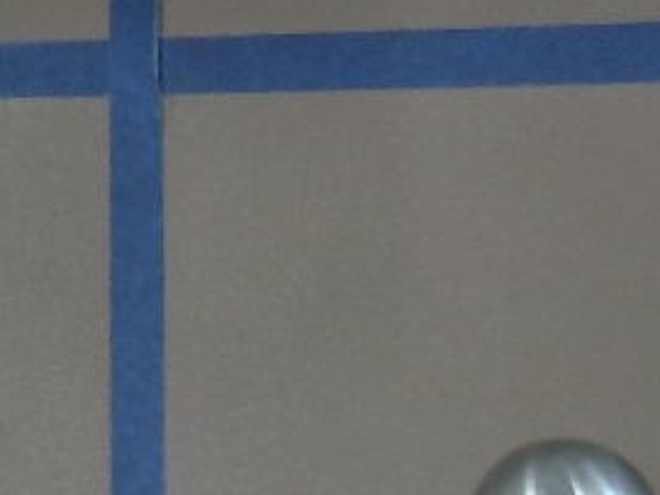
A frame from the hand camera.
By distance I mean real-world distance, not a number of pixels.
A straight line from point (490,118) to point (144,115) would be 6 centimeters long.
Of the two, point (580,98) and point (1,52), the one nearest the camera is point (580,98).
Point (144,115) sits 20 centimeters from the camera.
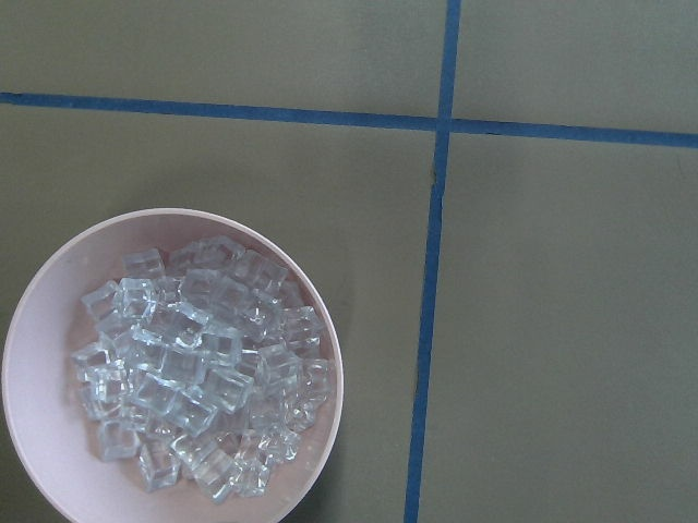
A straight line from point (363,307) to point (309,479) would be 13 centimeters long.
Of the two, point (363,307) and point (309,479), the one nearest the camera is point (309,479).
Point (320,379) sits 33 centimeters from the camera.
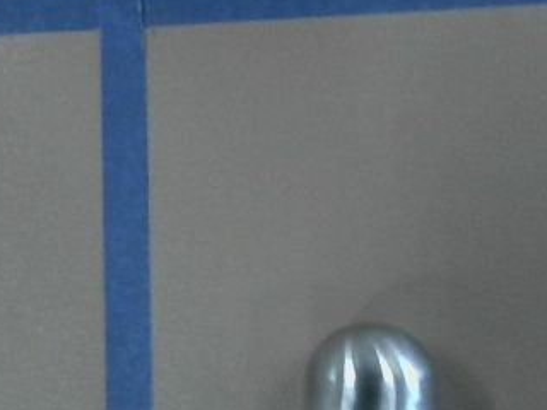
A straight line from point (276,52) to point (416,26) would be 3 centimeters long.
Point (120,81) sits 17 centimeters from the camera.
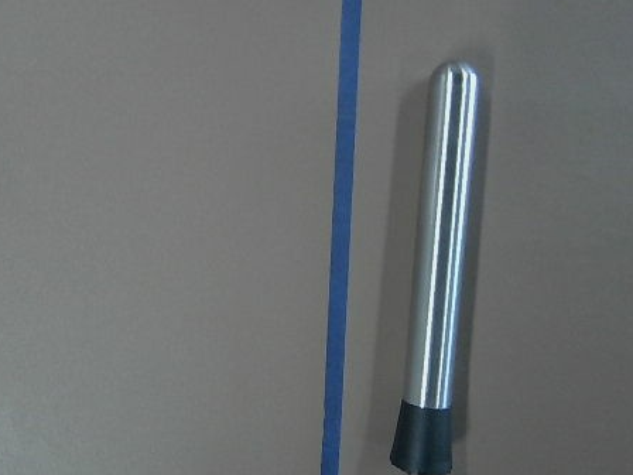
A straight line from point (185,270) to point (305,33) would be 14 centimeters long.
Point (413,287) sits 35 centimeters from the camera.
